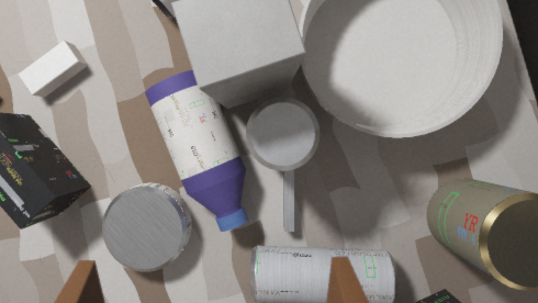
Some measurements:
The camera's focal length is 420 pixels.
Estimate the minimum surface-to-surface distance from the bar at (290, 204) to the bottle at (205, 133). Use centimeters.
3.6 cm
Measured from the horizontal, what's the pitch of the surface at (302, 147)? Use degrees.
0°
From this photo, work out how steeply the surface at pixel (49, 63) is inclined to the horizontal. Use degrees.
0°
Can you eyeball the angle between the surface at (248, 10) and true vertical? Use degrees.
90°
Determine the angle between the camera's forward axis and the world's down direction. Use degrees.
3°
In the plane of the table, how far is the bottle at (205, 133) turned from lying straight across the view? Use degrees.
68°
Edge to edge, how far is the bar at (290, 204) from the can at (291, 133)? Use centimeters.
0.8 cm
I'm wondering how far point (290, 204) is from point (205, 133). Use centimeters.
11.2 cm
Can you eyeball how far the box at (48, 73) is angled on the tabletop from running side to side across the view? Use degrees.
34°
